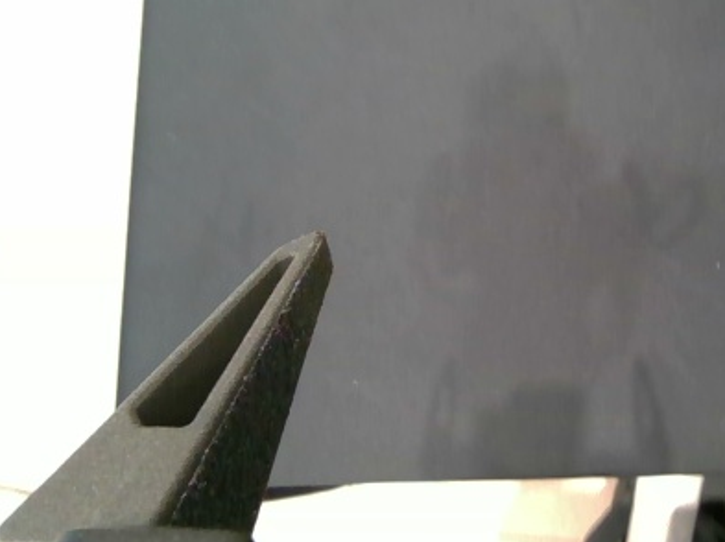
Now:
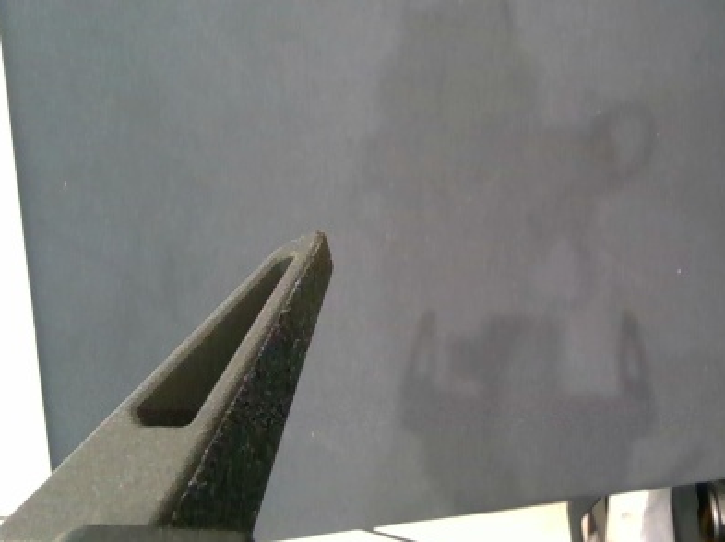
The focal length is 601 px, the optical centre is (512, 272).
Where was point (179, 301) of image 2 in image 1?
[255, 246]
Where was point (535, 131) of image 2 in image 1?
[593, 126]
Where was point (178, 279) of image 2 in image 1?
[256, 226]
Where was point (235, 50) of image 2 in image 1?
[334, 34]
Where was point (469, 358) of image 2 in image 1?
[511, 326]
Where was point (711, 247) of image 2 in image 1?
out of view
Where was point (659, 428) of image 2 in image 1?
[688, 413]
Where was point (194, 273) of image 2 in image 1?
[271, 223]
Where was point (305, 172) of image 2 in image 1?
[381, 143]
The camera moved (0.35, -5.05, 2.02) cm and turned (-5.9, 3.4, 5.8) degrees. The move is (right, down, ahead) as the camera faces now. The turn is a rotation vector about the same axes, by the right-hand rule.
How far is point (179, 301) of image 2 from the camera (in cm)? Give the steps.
Same point in image 1: (255, 246)
Lens distortion: small
Corrected for the turn = (255, 246) rotated by (5.9, -3.4, -5.8) degrees = (205, 211)
Parallax in y = 211 - 301 = -90 px
Pixels from centre = 211 - 272 = -61 px
Depth = (focal length * move down - pixels from centre * move ahead) / parallax = (601 * (-5.05) - (-61) * 2.02) / (-90) = (-3035.05 - (-123.22)) / (-90) = -2911.83 / (-90) = 32.4 cm
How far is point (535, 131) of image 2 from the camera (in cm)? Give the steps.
Same point in image 1: (593, 126)
Lens distortion: small
Corrected for the turn = (593, 126) rotated by (5.9, -3.4, -5.8) degrees = (540, 54)
Parallax in y = 54 - 131 = -77 px
Pixels from centre = 54 - 272 = -218 px
Depth = (focal length * move down - pixels from centre * move ahead) / parallax = (601 * (-5.05) - (-218) * 2.02) / (-77) = (-3035.05 - (-440.36)) / (-77) = -2594.69 / (-77) = 33.7 cm
